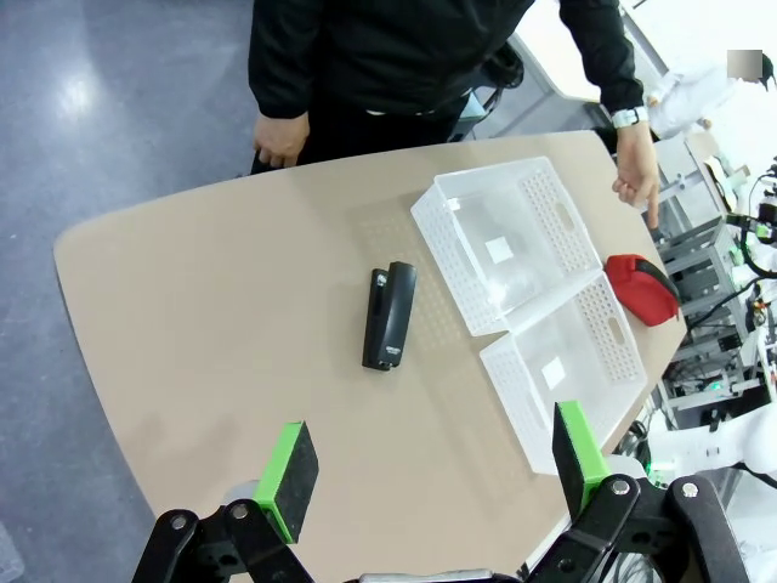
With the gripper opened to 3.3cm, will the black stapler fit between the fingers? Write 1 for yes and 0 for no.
0
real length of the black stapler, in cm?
11.7cm
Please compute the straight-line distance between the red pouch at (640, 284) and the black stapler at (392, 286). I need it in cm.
57.6cm
